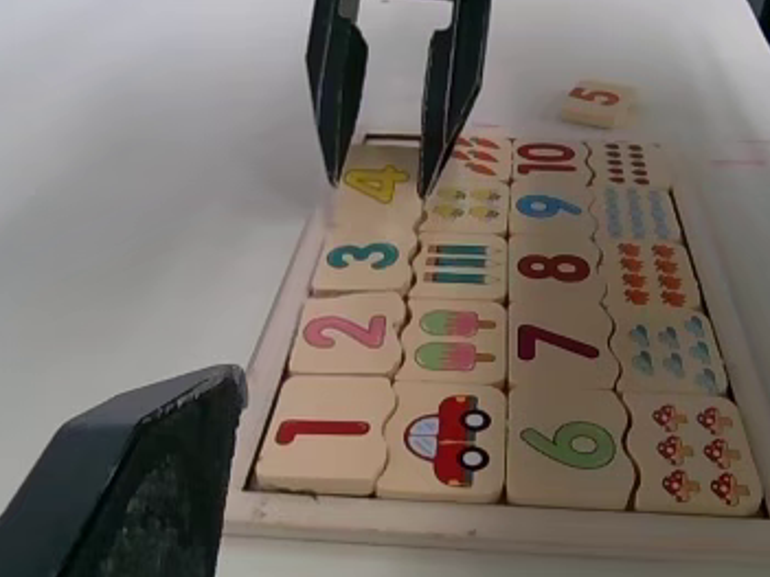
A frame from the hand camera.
Operator: Of the two sideways gaps around the puzzle board at (x=507, y=360), is the gap to the left border the smaller one?
Robot: no
Operator: Placing a thin print of this photo face up on a lightbox and looking down, which side would the puzzle board at (x=507, y=360) appear on: left or right?
Robot: right
